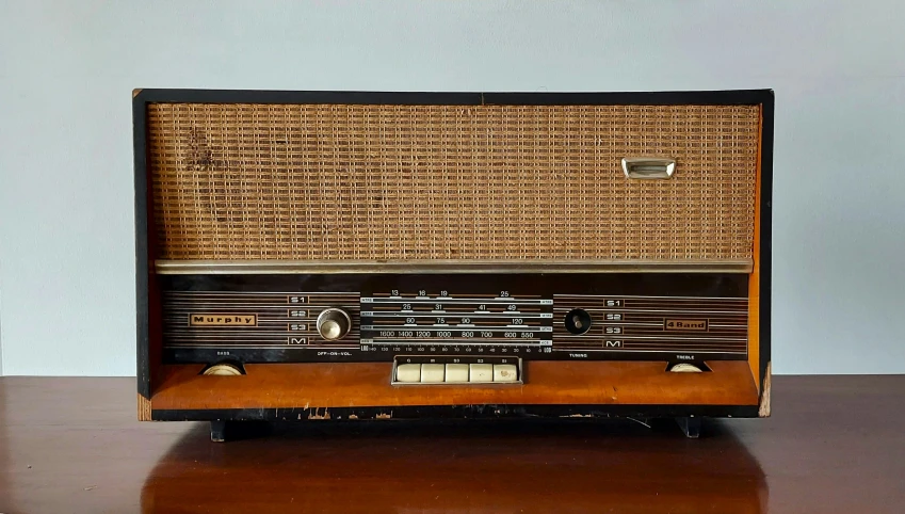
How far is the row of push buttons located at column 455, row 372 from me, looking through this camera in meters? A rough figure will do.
~0.78m
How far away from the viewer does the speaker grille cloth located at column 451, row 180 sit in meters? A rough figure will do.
~0.79m
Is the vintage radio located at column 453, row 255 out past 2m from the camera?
no
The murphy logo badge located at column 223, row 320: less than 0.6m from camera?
no
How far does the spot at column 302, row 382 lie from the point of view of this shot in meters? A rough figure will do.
~0.79m
